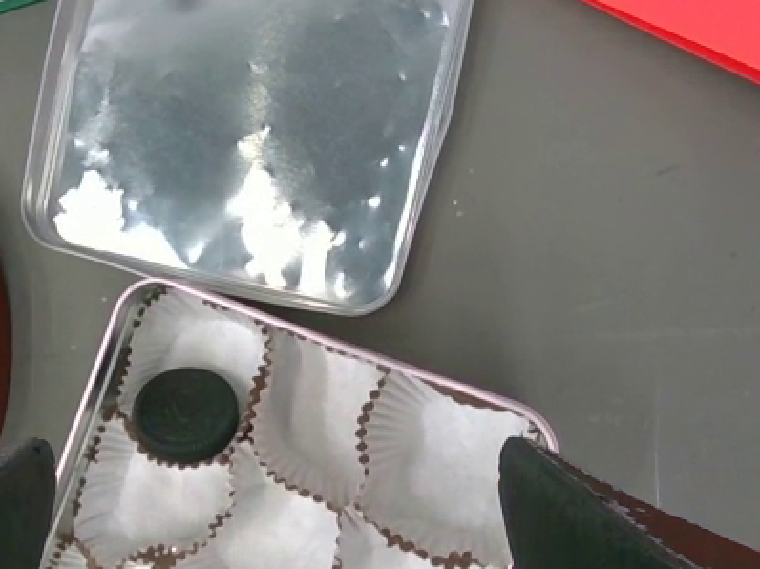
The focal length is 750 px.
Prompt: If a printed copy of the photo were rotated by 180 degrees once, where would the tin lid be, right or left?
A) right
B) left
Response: A

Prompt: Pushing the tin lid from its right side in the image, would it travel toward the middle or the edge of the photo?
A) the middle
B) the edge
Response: B

